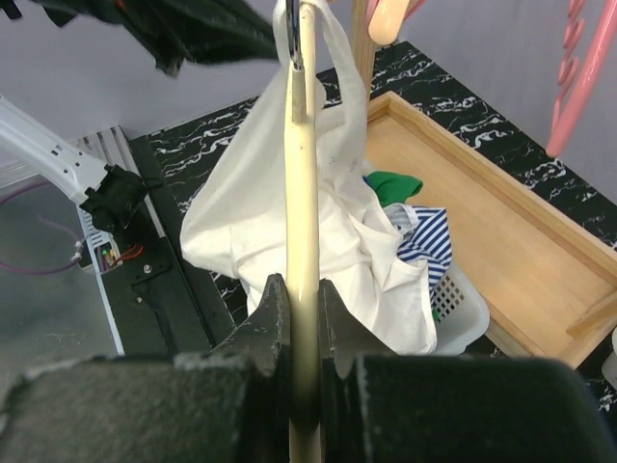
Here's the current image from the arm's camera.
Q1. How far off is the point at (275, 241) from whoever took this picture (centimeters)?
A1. approx. 46 centimeters

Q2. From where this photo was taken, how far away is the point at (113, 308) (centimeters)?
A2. approx. 60 centimeters

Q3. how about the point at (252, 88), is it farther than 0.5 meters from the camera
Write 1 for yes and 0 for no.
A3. 1

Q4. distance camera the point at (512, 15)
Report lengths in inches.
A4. approx. 28 inches

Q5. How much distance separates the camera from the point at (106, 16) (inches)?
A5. approx. 10 inches

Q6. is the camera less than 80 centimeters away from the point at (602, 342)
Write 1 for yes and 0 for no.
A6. 1

